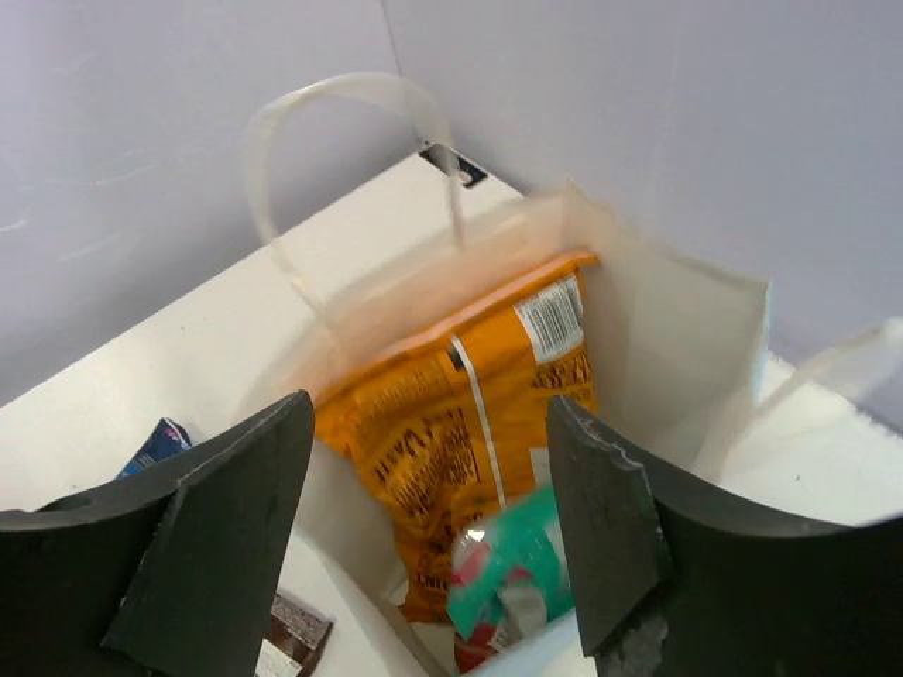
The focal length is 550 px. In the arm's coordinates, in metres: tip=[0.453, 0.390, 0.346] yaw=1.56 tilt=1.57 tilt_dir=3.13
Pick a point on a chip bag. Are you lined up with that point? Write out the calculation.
Chip bag: at (440, 422)
Spot straight below the gripper: (505, 646)
Error right in the picture ≈ -0.017 m
Error up in the picture ≈ 0.067 m
Picture right, in the arm's axes = (cos(yaw), sin(yaw)) = (cos(1.56), sin(1.56)) = (0.011, 1.000)
Picture up, in the arm's axes = (-sin(yaw), cos(yaw)) = (-1.000, 0.011)
Move = error right × picture right + error up × picture up = -0.017 × (0.011, 1.000) + 0.067 × (-1.000, 0.011) = (-0.067, -0.016) m
Target = tip + move = (0.453, 0.390) + (-0.067, -0.016) = (0.386, 0.374) m
Length of the move = √((-0.067)² + (-0.016)²) = 0.069 m
Lined up (within 0.02 m)? 0.069 ≥ 0.02, so no
